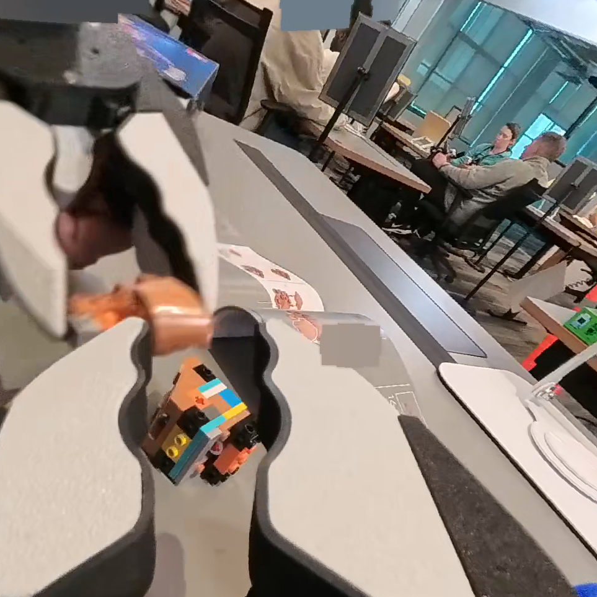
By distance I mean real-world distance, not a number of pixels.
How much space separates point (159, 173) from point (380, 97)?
2007 millimetres

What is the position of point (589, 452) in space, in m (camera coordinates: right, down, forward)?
(0.242, 0.136, 0.467)

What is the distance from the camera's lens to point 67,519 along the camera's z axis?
64mm

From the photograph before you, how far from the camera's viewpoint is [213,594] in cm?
17.0

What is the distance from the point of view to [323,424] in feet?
0.303

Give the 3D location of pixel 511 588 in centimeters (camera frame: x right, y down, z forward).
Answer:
(2.7, 3.8, 6.8)

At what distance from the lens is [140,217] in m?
0.221

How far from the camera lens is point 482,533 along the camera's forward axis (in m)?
0.075

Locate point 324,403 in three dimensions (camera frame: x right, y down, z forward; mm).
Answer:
(4, 21, 98)

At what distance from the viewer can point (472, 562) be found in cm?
7.0

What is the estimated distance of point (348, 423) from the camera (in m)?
0.094

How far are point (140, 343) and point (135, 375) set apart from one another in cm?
1.4

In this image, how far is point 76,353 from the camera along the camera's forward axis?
0.338 ft

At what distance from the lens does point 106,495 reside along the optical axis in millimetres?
70

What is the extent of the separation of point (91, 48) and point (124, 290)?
0.111 m
